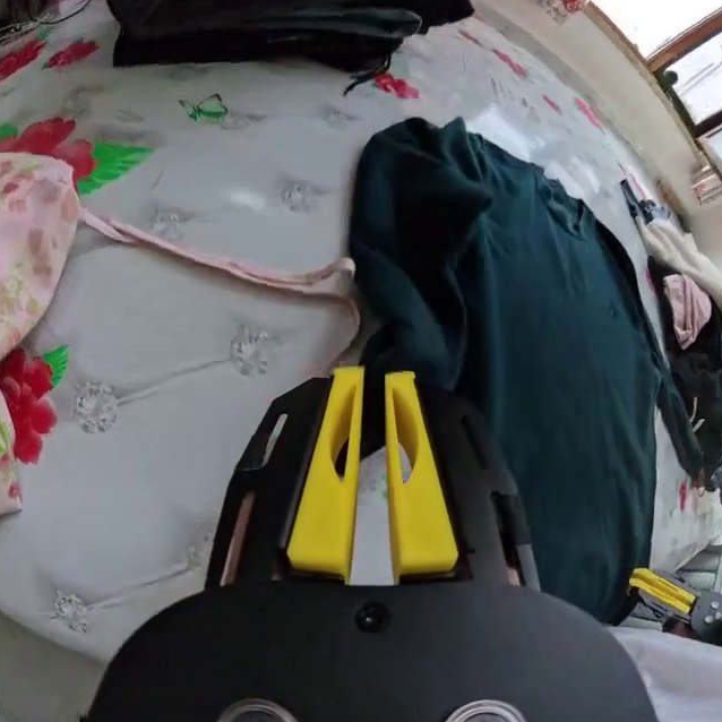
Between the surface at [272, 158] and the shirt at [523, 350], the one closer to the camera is the surface at [272, 158].
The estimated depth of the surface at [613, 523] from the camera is 32.4 centimeters.
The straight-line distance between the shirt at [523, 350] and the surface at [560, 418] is 9.5 centimeters.
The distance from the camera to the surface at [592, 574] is 28.5 centimeters.
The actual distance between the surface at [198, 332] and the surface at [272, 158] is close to 18.5 centimeters.
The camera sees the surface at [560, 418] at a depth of 32.0 centimeters.
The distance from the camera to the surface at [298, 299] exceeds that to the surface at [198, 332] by 3.3 centimeters.
